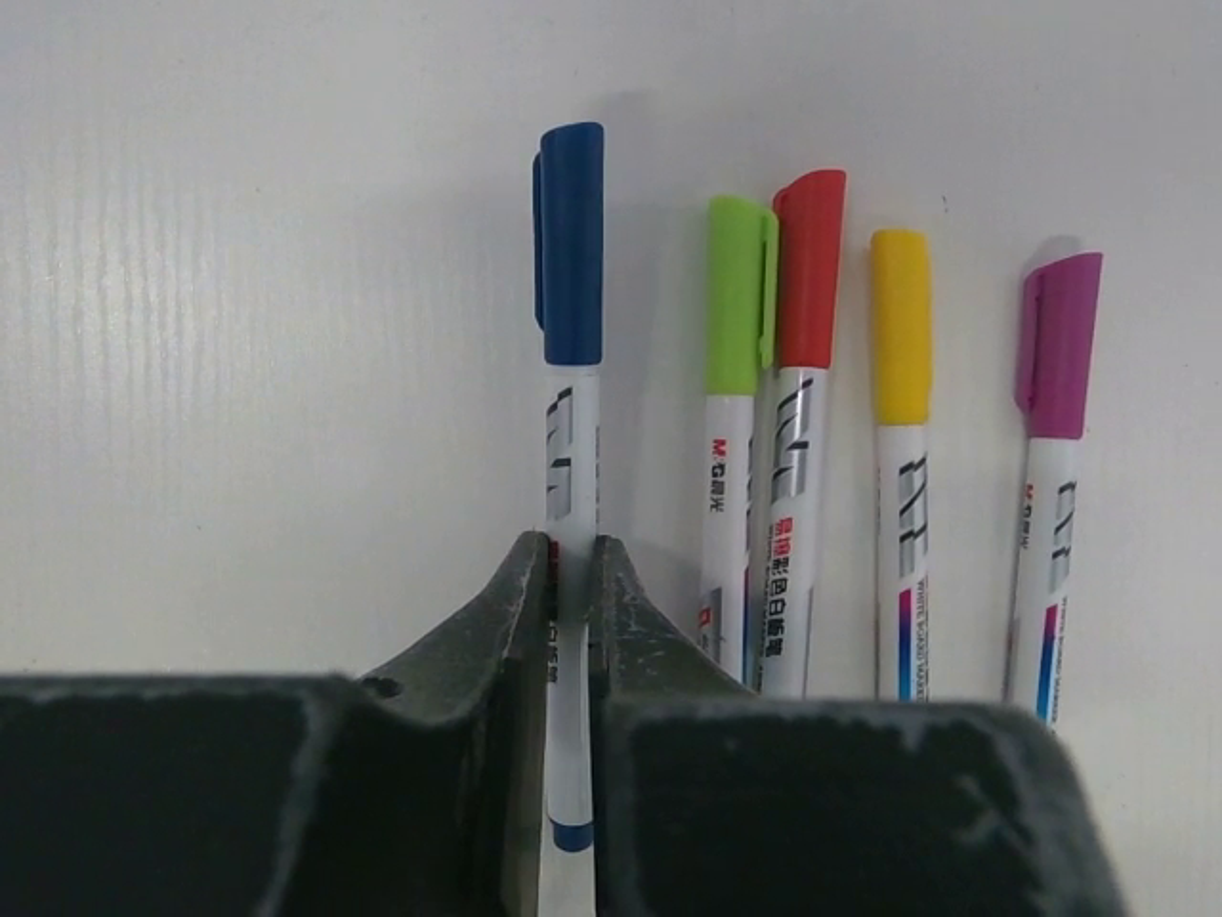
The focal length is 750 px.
<question>Splitting the picture with one vertical line so the blue pen seen at 566,163 and the yellow-capped pen seen at 902,323 land on different sides, which side gets the yellow-capped pen seen at 902,323: right or left?</question>
<answer>right</answer>
<question>Of the two ends of the x-interval covering the blue pen seen at 566,163 and the yellow-capped pen seen at 902,323, which, right or left, is set by the yellow-capped pen seen at 902,323?</question>
<answer>right</answer>
<question>With y pointing up, when moving the mouse from the blue pen seen at 566,163 to the lime-capped pen seen at 739,329, is the vertical offset negative or positive?</question>
<answer>negative</answer>
<question>Reading the image line by line, starting at the top like a page of text, which of the lime-capped pen seen at 739,329 or the blue pen seen at 566,163 comes earlier?</question>
<answer>the blue pen</answer>
